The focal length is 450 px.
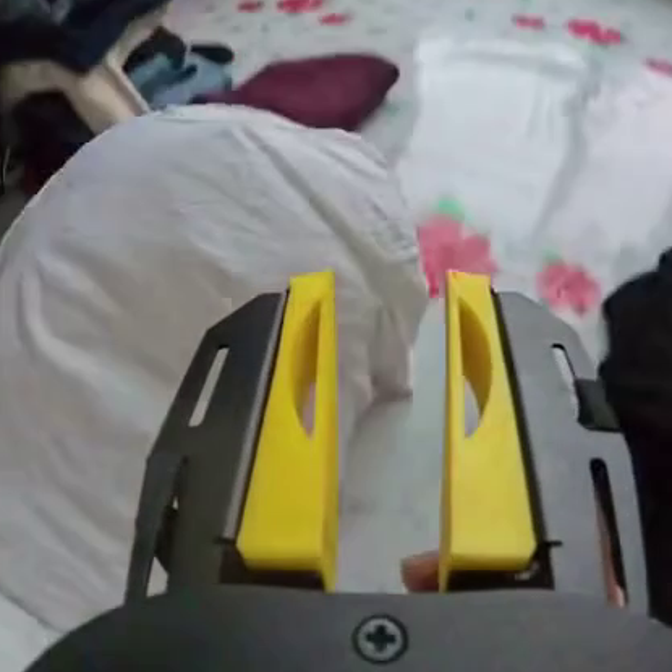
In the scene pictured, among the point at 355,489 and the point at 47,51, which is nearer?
the point at 355,489

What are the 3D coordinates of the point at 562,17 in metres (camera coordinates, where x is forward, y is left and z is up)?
(0.994, -0.640, 0.896)

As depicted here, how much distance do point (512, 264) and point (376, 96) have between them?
0.435 meters

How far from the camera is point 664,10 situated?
1.008m

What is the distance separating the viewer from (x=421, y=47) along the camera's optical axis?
94.6cm

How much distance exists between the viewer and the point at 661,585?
12.72 inches

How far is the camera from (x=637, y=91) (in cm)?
78.6

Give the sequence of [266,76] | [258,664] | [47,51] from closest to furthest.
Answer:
[258,664], [47,51], [266,76]

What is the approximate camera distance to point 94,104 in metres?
0.713

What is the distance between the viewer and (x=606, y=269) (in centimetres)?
58.1

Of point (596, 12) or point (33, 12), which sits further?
point (596, 12)

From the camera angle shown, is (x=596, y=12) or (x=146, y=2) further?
(x=596, y=12)

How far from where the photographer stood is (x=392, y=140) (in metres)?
0.772

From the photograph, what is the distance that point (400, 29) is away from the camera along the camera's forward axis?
3.318 feet

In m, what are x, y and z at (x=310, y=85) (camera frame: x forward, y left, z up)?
(0.761, 0.053, 0.459)

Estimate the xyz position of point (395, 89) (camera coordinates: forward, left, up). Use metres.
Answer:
(0.858, -0.121, 0.510)

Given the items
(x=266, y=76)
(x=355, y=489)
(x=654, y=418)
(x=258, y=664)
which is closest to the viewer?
(x=258, y=664)

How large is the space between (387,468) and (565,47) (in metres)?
1.075

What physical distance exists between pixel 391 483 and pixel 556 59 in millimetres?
1010

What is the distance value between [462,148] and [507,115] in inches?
5.87

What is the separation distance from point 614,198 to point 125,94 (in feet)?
2.965

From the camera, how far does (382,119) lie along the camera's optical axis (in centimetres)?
81.0

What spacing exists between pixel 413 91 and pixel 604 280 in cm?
55.7
